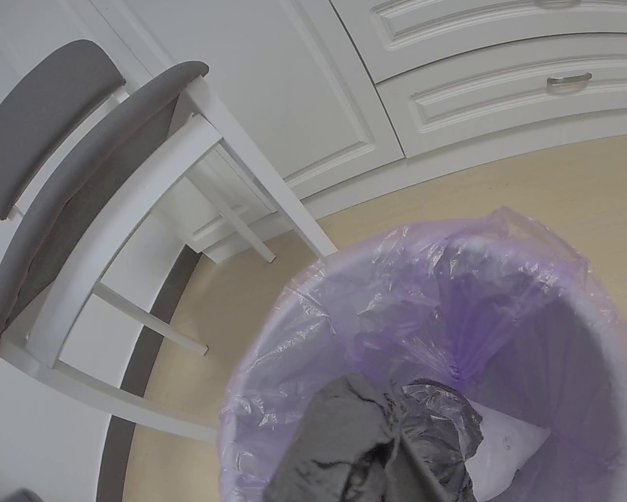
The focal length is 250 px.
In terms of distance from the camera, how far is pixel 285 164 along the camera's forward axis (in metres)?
0.64

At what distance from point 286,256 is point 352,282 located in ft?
1.85

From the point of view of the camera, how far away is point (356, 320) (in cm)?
17.9

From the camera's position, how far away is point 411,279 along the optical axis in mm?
156

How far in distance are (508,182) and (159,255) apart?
1.23m

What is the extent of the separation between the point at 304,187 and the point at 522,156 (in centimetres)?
55.4

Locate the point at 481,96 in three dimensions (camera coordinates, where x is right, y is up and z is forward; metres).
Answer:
(0.320, 0.333, 0.410)

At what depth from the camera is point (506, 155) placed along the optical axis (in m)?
0.48

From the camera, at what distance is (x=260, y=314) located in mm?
630

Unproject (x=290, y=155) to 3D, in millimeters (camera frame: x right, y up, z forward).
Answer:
(-59, 234, 617)

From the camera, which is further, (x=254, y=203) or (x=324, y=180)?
(x=254, y=203)

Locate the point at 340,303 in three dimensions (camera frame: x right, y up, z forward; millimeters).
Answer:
(19, -38, 182)

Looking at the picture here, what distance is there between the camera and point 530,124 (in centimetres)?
41.1

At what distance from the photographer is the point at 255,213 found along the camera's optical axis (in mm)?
779

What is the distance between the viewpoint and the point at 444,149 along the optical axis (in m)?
0.52

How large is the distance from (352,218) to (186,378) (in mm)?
655

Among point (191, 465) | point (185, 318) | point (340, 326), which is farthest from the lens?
point (185, 318)

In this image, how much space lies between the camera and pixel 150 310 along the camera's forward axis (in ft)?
2.99

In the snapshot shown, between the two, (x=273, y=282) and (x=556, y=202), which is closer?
(x=556, y=202)

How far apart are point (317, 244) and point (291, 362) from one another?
0.23 metres

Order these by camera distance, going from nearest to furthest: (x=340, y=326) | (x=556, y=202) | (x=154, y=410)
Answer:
(x=340, y=326)
(x=154, y=410)
(x=556, y=202)

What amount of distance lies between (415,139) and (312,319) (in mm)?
504

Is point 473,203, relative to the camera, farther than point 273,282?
No
